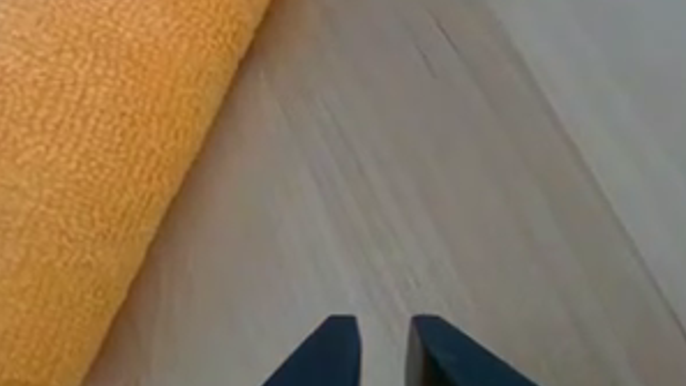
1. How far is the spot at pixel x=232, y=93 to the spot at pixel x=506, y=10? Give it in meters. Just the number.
0.059
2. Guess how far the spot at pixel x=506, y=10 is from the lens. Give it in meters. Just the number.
0.149
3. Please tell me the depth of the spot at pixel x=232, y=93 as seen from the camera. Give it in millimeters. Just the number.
160
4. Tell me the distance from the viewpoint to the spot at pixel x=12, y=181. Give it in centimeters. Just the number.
13.6
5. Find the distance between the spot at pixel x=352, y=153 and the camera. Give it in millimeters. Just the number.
149
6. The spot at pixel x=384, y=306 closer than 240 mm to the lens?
yes
